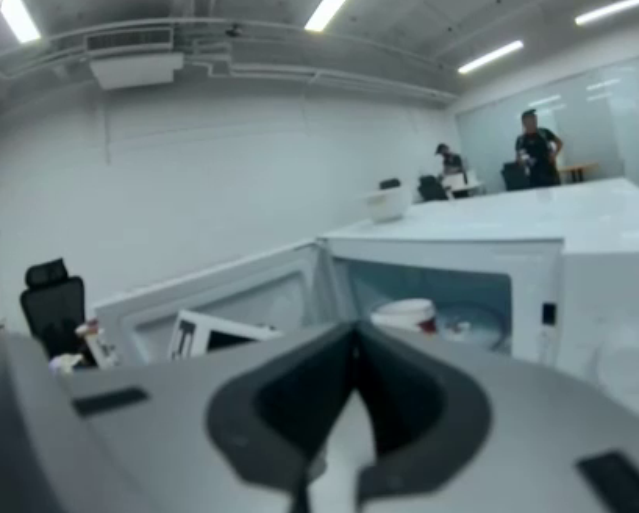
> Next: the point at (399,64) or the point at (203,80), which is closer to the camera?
The point at (203,80)
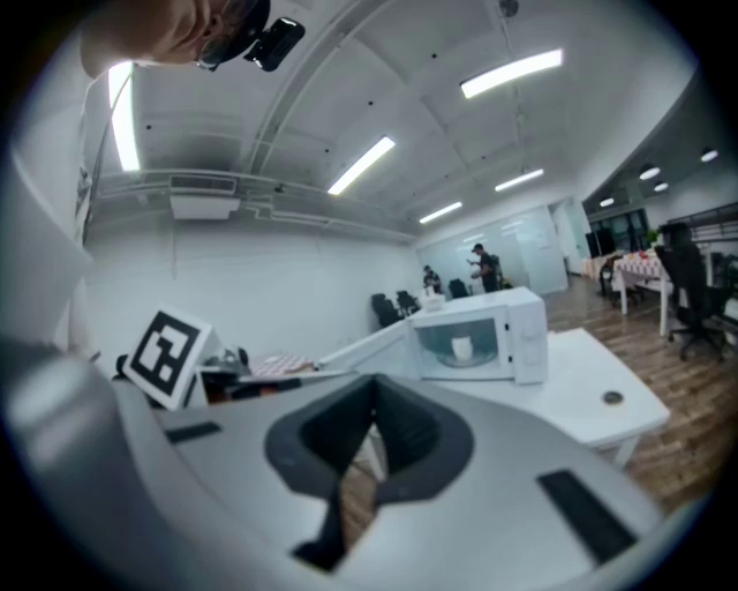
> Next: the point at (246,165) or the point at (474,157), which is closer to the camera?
The point at (246,165)
